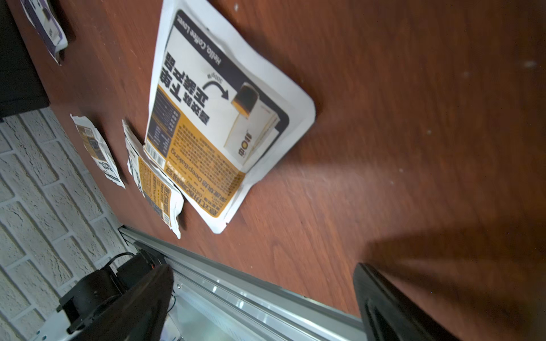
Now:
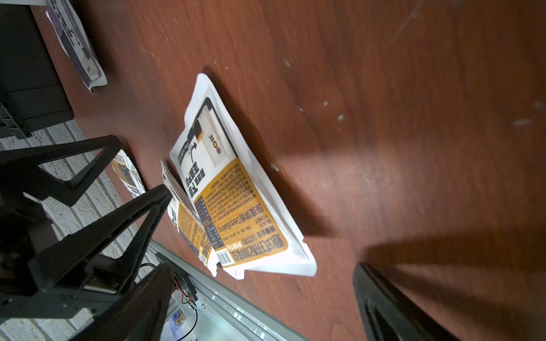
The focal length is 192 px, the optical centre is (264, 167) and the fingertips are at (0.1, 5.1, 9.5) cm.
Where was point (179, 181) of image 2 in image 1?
[137, 136]
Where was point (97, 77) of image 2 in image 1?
[58, 40]
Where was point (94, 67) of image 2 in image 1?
[55, 28]
